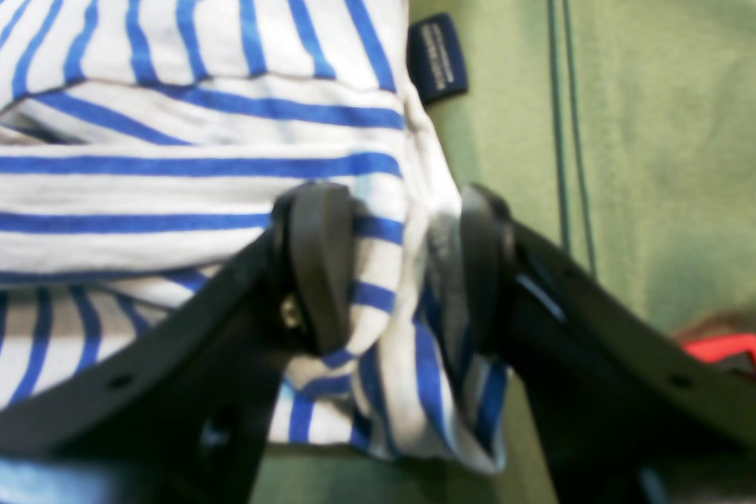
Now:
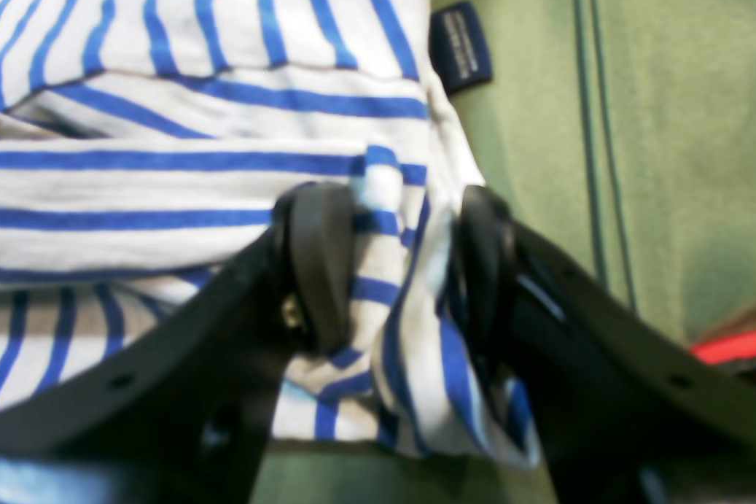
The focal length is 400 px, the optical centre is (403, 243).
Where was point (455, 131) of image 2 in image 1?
[431, 141]
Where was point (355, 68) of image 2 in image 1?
[333, 78]
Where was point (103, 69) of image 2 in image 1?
[84, 78]
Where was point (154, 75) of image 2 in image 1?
[134, 84]
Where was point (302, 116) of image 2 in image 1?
[281, 124]
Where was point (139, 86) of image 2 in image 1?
[120, 94]
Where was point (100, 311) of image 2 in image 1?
[76, 312]
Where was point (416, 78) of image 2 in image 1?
[393, 89]
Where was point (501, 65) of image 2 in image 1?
[476, 77]
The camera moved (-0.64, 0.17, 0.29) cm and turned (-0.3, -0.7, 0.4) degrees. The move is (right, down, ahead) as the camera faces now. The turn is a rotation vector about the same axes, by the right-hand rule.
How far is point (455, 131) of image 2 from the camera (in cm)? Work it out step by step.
Match in image 1: (431, 141)
Lens distortion: small
Without the rotation = (431, 141) rotated by (0.3, 0.7, -0.4) degrees = (435, 138)
Disparity in x = 435 - 455 = -20 px
Pixels from centre = 435 - 403 = 32 px
Depth = (focal length · move right - pixels from centre · move ahead) / disparity = (400 · (-0.64) - 32 · 0.29) / (-20) = (-256 - 9.28) / (-20) = -265.28 / (-20) = 13.3 cm
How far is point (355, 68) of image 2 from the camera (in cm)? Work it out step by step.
Match in image 1: (333, 78)
Lens distortion: small
Without the rotation = (333, 78) rotated by (0.3, 0.7, -0.4) degrees = (337, 76)
Disparity in x = 337 - 355 = -18 px
Pixels from centre = 337 - 403 = -66 px
Depth = (focal length · move right - pixels from centre · move ahead) / disparity = (400 · (-0.64) - (-66) · 0.29) / (-18) = (-256 - (-19.14)) / (-18) = -236.86 / (-18) = 13.2 cm
